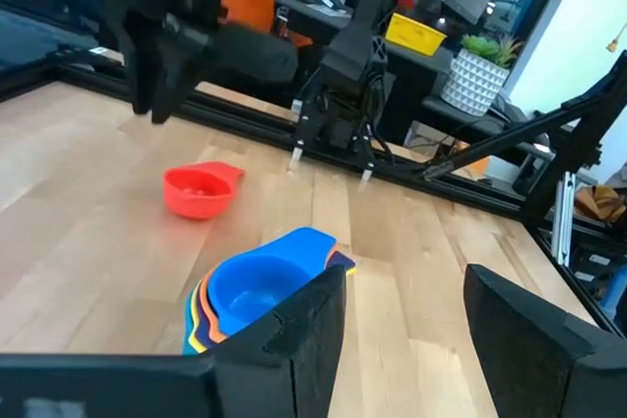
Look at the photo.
lateral correction for the red cup = Left.
axial distance tip to the red cup = 259 millimetres.
